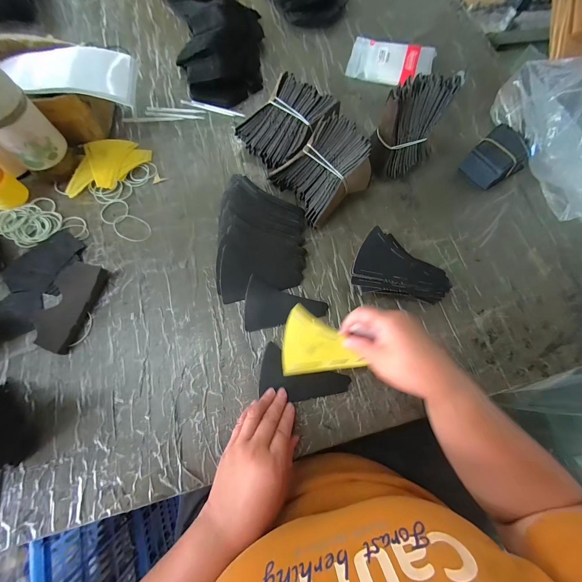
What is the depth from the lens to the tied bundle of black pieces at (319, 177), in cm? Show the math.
Opposite edges: (280, 189), (355, 123)
Actual size parallel to the image plane ~ 16.5 cm
Size in the image = sqrt((355 - 280)**2 + (189 - 123)**2) = 100 px
Focal length ~ 260 px
Distance = focal length * actual size / size in the image = 260 * 16.5 / 100 = 42.9 cm
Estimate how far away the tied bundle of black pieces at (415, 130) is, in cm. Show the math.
Opposite edges: (433, 73), (382, 179)
Actual size parallel to the image plane ~ 19.4 cm
Size in the image = sqrt((433 - 382)**2 + (179 - 73)**2) = 118 px
Distance = focal length * actual size / size in the image = 260 * 19.4 / 118 = 42.7 cm
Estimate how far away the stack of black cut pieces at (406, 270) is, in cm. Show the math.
Opposite edges: (362, 243), (443, 298)
Actual size parallel to the image plane ~ 15.2 cm
Size in the image = sqrt((443 - 362)**2 + (298 - 243)**2) = 98 px
Distance = focal length * actual size / size in the image = 260 * 15.2 / 98 = 40.3 cm
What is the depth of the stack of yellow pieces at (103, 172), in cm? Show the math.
Opposite edges: (71, 177), (151, 161)
Actual size parallel to the image plane ~ 14.4 cm
Size in the image = sqrt((151 - 71)**2 + (177 - 161)**2) = 82 px
Distance = focal length * actual size / size in the image = 260 * 14.4 / 82 = 45.7 cm
